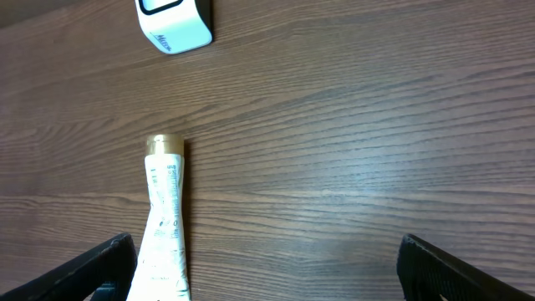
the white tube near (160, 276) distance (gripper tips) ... 270 millimeters
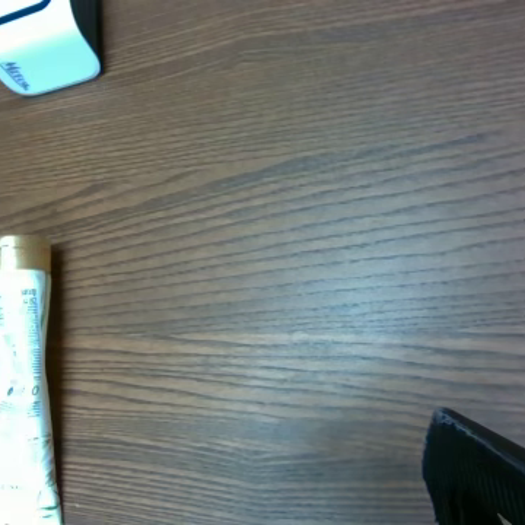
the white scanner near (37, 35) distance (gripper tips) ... 348 millimeters
